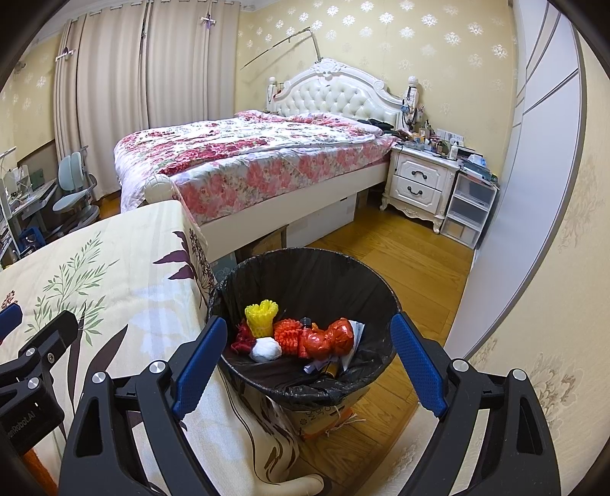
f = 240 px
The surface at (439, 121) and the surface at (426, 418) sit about 84 in from each other.
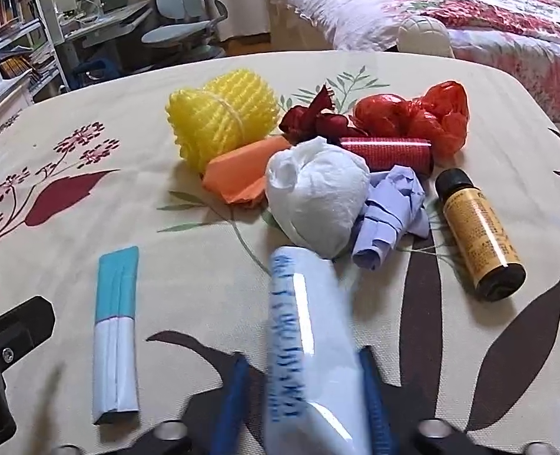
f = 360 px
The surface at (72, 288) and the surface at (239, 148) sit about 5 in from each other.
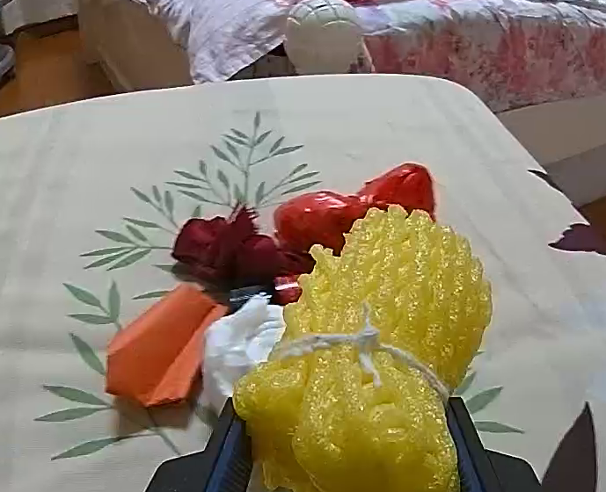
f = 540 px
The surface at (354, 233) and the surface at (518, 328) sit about 5 in from each other.
